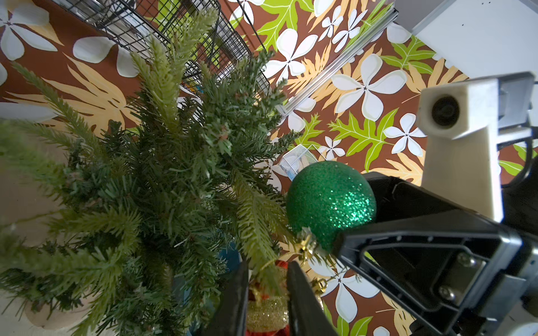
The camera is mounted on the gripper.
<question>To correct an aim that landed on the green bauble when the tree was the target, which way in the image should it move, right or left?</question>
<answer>Left</answer>
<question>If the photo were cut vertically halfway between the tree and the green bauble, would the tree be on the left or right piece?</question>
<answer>Left</answer>
